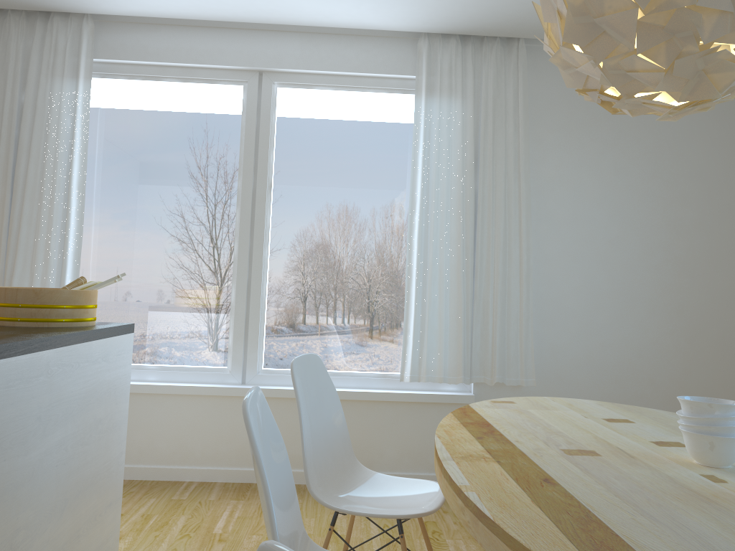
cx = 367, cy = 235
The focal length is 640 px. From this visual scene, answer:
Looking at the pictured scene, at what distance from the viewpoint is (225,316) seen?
384cm

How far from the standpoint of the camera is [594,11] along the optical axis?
57.4 inches

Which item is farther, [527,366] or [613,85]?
[527,366]

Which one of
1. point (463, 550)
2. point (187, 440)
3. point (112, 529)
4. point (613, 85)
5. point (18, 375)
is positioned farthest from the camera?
point (187, 440)

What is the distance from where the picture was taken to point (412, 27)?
3.79 m

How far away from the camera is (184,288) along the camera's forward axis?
12.6ft

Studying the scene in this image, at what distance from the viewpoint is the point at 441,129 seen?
12.6ft

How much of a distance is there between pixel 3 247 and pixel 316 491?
8.71ft

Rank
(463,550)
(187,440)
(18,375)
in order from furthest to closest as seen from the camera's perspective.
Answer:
(187,440) → (463,550) → (18,375)

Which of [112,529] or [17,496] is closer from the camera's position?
[17,496]

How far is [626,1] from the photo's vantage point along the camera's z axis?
4.55 ft

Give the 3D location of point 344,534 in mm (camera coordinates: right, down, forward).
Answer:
(-105, 1385, 2936)

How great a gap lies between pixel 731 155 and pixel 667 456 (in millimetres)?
2968

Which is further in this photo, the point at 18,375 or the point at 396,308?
the point at 396,308

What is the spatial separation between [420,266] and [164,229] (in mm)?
1573

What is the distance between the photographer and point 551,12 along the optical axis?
5.29 feet

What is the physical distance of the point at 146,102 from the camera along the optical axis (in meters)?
3.93

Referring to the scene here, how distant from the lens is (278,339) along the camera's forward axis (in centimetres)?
384

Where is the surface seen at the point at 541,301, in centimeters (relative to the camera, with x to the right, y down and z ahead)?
(105, 40, 384)

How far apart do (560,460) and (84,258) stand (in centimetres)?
317

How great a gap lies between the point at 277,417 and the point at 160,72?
87.2 inches

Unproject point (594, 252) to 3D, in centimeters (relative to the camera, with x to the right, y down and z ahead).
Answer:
(139, 11, 388)

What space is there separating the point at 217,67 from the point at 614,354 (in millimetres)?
2984
